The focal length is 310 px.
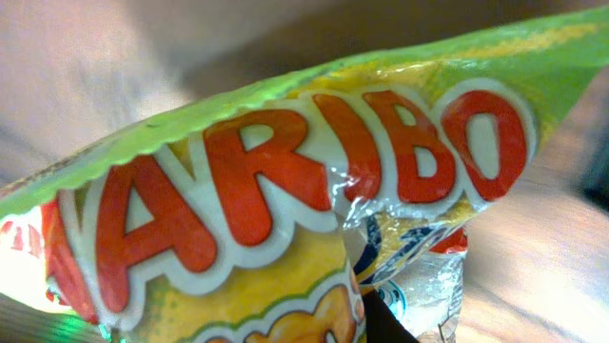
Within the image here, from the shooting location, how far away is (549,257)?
0.129 m

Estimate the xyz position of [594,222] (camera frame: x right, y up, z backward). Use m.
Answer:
(0.114, -0.020, -0.121)

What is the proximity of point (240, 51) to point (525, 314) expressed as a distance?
0.551 feet

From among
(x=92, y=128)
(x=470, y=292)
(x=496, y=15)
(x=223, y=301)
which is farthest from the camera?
(x=470, y=292)

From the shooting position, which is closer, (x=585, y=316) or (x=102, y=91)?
(x=102, y=91)

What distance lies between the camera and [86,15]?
3.93 inches

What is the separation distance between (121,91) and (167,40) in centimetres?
2.6

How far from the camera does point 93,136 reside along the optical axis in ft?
0.382

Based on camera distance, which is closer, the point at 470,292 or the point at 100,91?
the point at 100,91

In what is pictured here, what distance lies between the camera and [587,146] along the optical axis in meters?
0.106

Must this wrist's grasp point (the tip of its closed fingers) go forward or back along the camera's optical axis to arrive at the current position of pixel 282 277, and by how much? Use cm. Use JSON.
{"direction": "back", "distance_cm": 3.9}

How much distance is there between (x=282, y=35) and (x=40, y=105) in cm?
9.4

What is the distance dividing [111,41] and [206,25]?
0.033m

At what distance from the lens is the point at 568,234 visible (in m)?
0.124

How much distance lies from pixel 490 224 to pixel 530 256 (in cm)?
2.6

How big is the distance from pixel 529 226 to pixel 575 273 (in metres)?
0.035

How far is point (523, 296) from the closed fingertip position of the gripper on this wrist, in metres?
0.110

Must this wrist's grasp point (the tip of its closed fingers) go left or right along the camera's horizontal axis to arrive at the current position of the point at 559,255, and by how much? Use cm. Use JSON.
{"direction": "right", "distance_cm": 10.7}

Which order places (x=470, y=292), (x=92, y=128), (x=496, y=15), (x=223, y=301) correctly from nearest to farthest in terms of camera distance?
1. (x=223, y=301)
2. (x=496, y=15)
3. (x=92, y=128)
4. (x=470, y=292)

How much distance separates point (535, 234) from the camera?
12.5 centimetres

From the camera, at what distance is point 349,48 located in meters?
0.101

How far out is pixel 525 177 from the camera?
0.116 metres

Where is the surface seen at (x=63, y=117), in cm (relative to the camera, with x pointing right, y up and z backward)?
(-9.1, 2.0, -11.5)

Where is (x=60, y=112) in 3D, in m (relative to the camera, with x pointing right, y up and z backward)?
(-0.092, 0.022, -0.114)

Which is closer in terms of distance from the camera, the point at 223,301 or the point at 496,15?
the point at 223,301

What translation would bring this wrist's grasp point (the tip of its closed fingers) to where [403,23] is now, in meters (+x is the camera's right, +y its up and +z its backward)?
(0.032, 0.081, -0.002)

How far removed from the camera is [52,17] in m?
0.100
